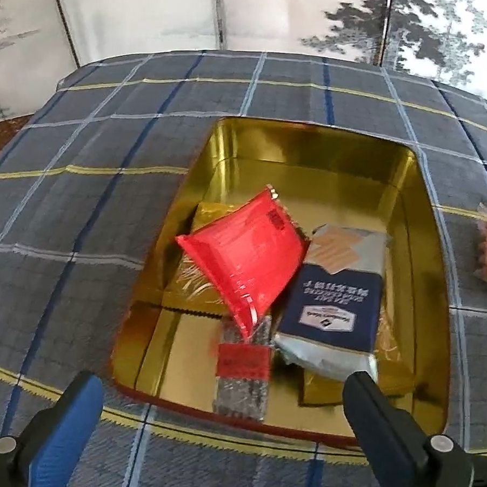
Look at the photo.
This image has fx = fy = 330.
**Question:** Tell me if the red label would slide into a 0.03 m opening without touching the sides. True or false?
**Answer:** true

**Question:** Along its longest axis, how long is the red label?
**Answer:** Roughly 0.028 m.

**Question:** Which one is less deep in the scene, the red packet or the gold-lined tin?
**Answer:** The red packet, I think.

**Question:** What depth would a depth sensor at the camera report for the red label?
**Answer:** The depth is 0.163 m.

